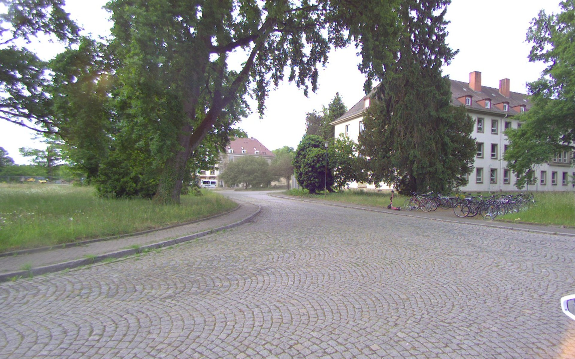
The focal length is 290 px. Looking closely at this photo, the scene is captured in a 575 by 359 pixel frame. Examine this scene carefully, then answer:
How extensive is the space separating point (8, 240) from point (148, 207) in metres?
6.21

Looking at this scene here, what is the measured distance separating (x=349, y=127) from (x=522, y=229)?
38.2 metres

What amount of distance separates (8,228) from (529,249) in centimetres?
1237

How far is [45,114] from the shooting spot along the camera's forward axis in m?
21.1

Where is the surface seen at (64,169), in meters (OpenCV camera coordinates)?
(-31.10, -1.57, 40.79)

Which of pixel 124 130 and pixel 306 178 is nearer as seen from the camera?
pixel 124 130

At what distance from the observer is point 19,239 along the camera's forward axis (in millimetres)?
6394

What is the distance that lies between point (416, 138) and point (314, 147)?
36.5 ft

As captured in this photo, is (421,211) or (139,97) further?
(421,211)

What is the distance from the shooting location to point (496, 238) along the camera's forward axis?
27.1 feet

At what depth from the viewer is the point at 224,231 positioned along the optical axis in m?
9.48

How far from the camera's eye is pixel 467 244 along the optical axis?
7.40 m

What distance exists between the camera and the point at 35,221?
8.34m

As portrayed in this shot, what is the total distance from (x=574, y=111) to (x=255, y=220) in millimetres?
33300

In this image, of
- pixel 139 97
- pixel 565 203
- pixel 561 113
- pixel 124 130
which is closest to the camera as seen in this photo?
pixel 139 97

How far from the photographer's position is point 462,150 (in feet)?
87.6

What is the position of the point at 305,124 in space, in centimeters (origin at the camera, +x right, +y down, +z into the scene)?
(409, -1485, 7937)

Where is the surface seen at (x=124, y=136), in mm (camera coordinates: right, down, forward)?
(-8353, -2218, 14924)

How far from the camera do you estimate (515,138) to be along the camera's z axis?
2860 centimetres

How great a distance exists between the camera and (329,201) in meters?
23.7

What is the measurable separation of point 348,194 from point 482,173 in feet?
91.2

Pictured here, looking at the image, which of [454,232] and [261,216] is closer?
[454,232]

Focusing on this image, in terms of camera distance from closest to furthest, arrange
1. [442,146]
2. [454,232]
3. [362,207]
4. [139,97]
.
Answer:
[139,97], [454,232], [362,207], [442,146]
